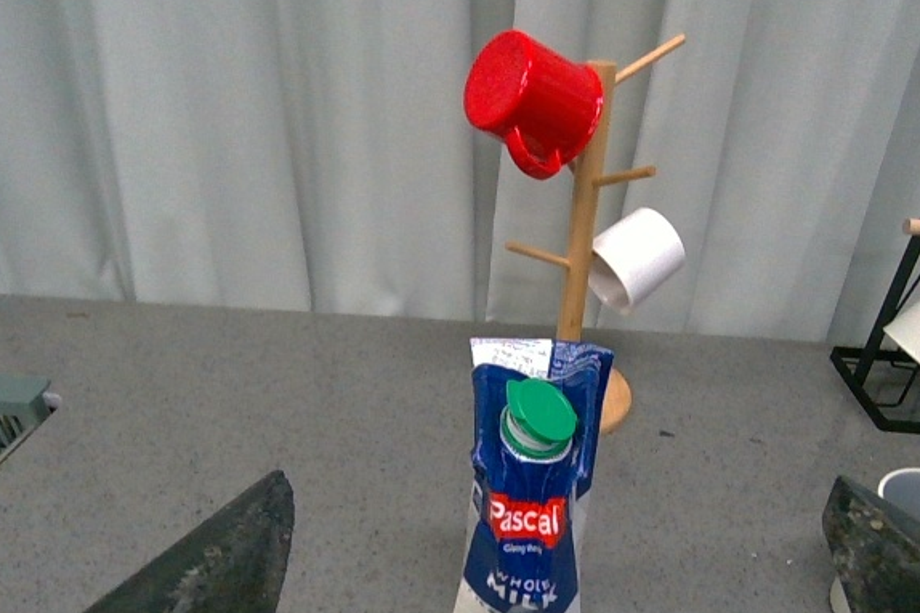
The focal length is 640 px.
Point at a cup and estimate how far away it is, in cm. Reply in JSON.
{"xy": [532, 98], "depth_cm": 40.4}
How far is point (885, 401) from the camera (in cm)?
62.2
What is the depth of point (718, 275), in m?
0.695
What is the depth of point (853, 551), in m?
0.092
